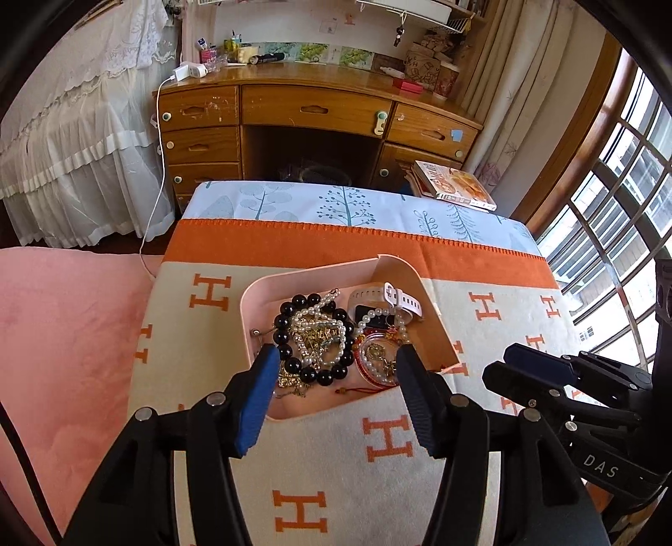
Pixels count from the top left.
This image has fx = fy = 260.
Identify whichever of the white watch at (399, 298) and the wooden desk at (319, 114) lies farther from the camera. I'd go with the wooden desk.
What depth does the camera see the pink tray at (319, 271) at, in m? Maybe 0.247 m.
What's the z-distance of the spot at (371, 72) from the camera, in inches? I'd say 34.3 in.
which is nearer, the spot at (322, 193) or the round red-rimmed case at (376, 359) The round red-rimmed case at (376, 359) is nearer.
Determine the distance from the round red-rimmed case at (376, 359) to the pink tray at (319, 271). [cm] approx 10.2 cm
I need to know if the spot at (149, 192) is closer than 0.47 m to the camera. No
